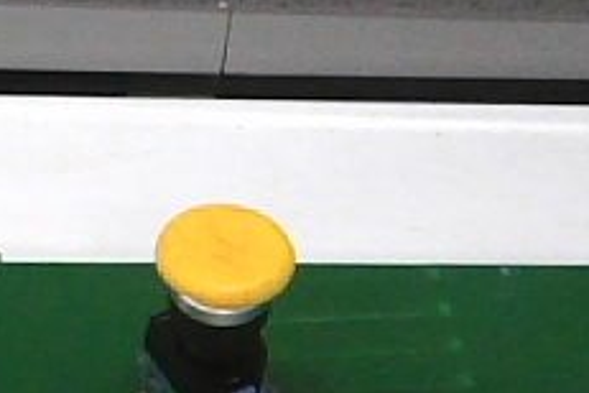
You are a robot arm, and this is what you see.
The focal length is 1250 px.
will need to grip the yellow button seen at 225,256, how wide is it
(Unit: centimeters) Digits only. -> 3.8
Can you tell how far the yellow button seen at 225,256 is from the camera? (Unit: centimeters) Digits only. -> 34.8
